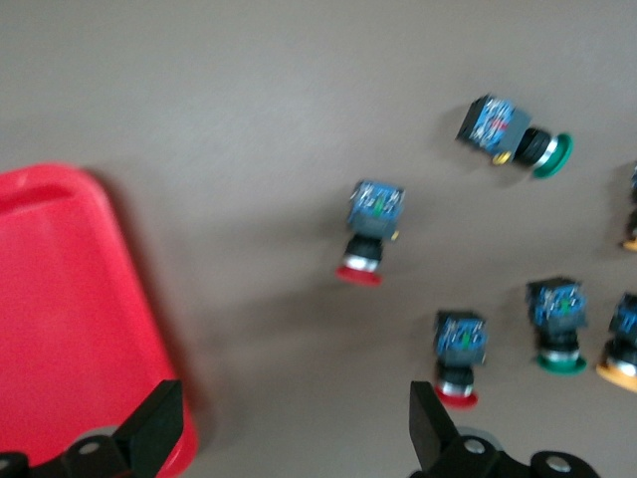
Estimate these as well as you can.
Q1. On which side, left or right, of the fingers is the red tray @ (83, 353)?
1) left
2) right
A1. 1

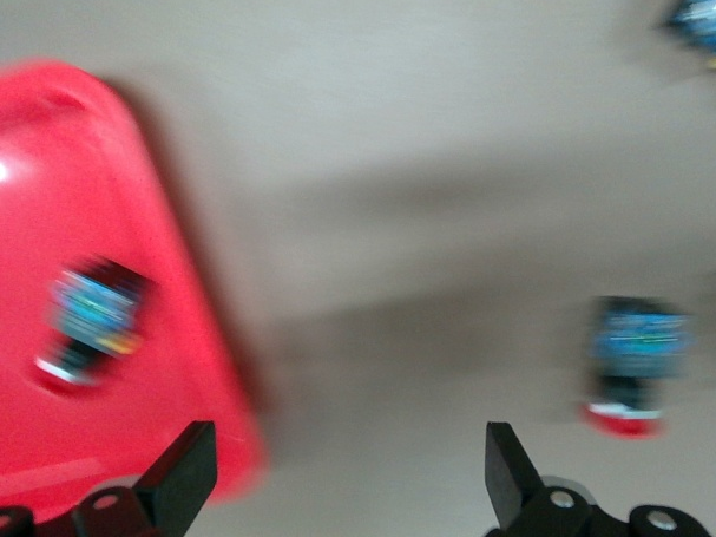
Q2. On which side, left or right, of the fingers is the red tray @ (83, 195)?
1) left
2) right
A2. 1

